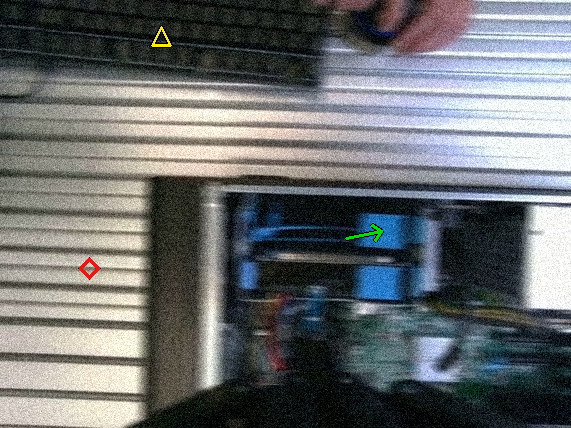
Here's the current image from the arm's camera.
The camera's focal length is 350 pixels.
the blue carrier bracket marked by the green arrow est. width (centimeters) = 2.7
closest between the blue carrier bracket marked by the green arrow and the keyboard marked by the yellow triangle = blue carrier bracket
